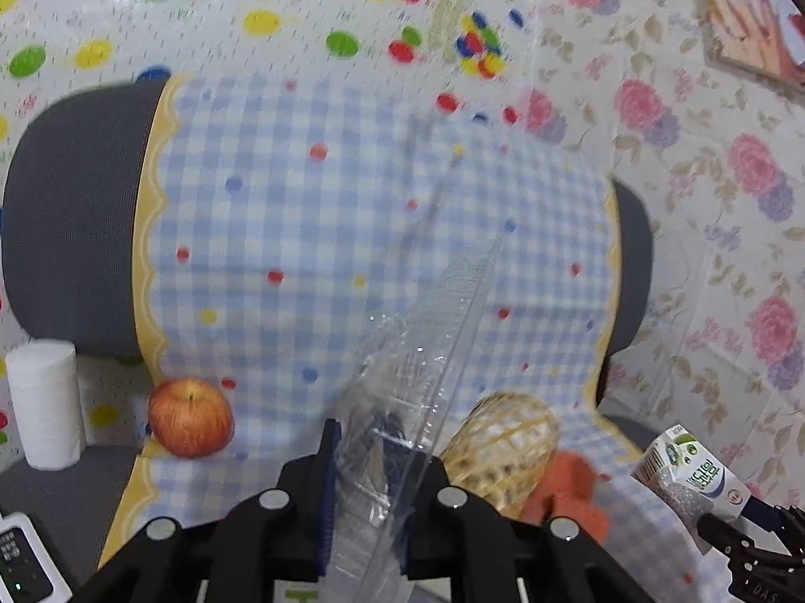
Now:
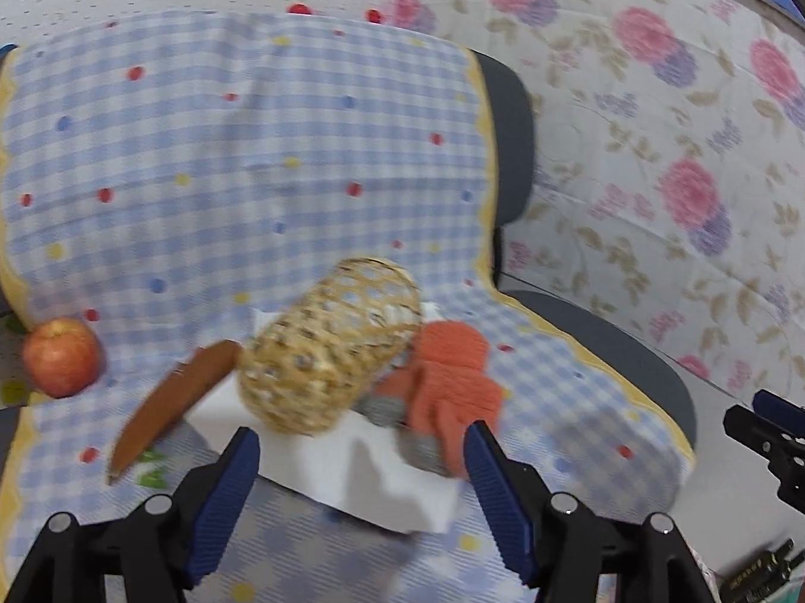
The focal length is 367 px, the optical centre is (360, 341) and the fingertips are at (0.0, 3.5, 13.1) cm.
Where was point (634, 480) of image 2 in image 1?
[689, 602]
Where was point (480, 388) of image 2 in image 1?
[592, 519]
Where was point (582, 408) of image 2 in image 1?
[661, 538]
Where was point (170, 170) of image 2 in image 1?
[347, 268]
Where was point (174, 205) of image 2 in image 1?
[345, 304]
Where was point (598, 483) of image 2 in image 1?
out of view
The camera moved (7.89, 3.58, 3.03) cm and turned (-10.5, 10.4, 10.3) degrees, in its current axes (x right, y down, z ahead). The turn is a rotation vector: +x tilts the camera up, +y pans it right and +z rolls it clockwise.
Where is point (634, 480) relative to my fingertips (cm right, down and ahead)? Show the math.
Match in image 1: (689, 602)
Lens distortion: too large to triangulate
Depth ≈ 21.4 cm
Right of the camera ≈ 21.6 cm
Down from the camera ≈ 11.0 cm
From the fingertips = (right, down, depth) - fingertips = (21.6, 11.0, 21.4) - (0.0, 3.5, 13.1) = (21.6, 7.5, 8.3) cm
Between the fingers? no
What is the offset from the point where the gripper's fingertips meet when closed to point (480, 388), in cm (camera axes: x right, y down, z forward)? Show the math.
Match in image 1: (592, 519)
Lens distortion: too large to triangulate
Depth ≈ 24.8 cm
Right of the camera ≈ 8.5 cm
Down from the camera ≈ 3.3 cm
From the fingertips = (right, down, depth) - fingertips = (8.5, 3.3, 24.8) - (0.0, 3.5, 13.1) = (8.5, -0.2, 11.7) cm
Between the fingers? no
